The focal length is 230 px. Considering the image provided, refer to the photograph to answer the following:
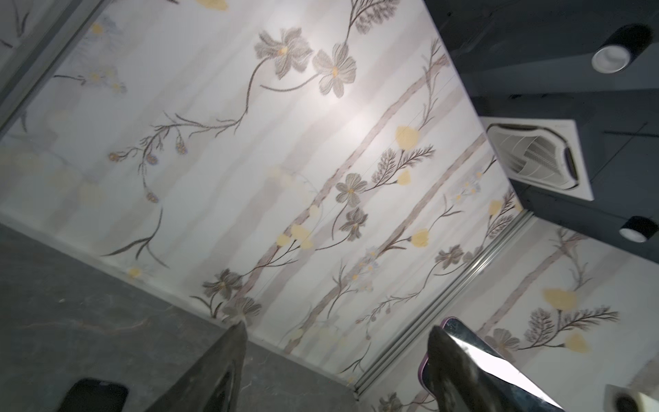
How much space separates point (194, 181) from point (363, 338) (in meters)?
0.78

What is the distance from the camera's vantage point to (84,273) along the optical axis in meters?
0.47

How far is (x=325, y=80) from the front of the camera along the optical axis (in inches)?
22.19

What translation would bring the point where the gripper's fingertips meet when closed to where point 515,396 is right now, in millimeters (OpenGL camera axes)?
(145, -96, -92)

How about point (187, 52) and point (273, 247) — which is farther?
point (273, 247)

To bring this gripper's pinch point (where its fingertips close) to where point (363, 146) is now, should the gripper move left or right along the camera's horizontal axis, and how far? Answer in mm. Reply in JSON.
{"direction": "right", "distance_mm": 77}

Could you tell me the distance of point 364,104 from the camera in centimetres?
61.4

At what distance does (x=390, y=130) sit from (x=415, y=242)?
1.263ft

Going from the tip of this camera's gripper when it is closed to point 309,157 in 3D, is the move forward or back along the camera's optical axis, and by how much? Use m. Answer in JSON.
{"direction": "forward", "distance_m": 0.519}

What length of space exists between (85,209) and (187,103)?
308 millimetres

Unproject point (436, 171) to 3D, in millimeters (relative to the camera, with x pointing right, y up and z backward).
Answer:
(327, 98, -756)

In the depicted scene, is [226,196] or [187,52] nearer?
[187,52]

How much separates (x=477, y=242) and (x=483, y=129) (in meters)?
0.41

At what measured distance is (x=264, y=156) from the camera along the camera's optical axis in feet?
1.89

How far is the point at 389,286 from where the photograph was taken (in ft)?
2.81

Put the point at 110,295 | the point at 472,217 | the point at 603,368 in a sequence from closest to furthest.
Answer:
the point at 110,295, the point at 603,368, the point at 472,217

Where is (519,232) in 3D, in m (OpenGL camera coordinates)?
(0.714, -0.106, -0.902)

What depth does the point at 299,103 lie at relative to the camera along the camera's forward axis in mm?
561

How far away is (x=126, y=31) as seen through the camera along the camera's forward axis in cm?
42.4

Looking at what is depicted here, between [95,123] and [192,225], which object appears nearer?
[95,123]

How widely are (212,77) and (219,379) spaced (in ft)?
1.84

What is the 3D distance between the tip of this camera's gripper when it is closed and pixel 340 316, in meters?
0.80

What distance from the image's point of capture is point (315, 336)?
0.81 m

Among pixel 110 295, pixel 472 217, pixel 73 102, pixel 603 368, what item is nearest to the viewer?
pixel 73 102

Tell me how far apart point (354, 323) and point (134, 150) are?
810mm

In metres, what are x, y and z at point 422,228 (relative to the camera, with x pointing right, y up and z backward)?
(0.300, -0.081, -0.812)

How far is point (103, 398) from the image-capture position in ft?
1.18
